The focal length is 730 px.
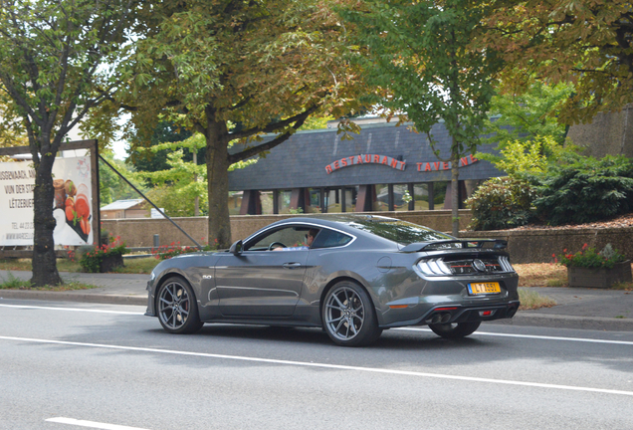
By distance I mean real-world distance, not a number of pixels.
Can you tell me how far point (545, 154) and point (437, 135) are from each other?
542 centimetres

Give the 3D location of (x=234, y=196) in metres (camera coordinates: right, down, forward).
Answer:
(-4.93, -1.10, 43.53)

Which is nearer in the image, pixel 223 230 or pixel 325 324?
pixel 325 324

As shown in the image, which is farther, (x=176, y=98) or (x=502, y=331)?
(x=176, y=98)

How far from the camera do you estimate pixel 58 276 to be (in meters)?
17.3

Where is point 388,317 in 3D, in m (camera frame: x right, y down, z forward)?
(0.79, 1.12, 7.96)

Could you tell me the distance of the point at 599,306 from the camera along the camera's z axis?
1098 cm

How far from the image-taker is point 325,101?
17.1 m

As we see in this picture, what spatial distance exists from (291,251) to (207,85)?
8466 mm

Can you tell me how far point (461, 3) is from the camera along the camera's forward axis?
12750 mm

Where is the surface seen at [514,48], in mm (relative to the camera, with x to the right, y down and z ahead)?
(3479, -2935, 12773)

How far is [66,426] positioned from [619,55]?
41.5 feet

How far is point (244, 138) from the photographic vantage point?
85.1 feet

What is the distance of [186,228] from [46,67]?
53.8 ft

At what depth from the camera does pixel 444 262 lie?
799cm

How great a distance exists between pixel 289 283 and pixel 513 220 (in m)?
11.6

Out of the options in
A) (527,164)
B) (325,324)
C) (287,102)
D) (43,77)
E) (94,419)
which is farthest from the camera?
(527,164)

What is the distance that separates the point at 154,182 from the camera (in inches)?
1845

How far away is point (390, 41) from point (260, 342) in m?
6.12

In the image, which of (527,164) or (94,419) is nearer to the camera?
(94,419)

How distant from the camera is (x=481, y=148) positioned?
109ft

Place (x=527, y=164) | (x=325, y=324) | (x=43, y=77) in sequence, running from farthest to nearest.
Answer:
1. (x=527, y=164)
2. (x=43, y=77)
3. (x=325, y=324)

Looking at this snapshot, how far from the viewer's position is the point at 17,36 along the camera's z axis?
16.1 meters
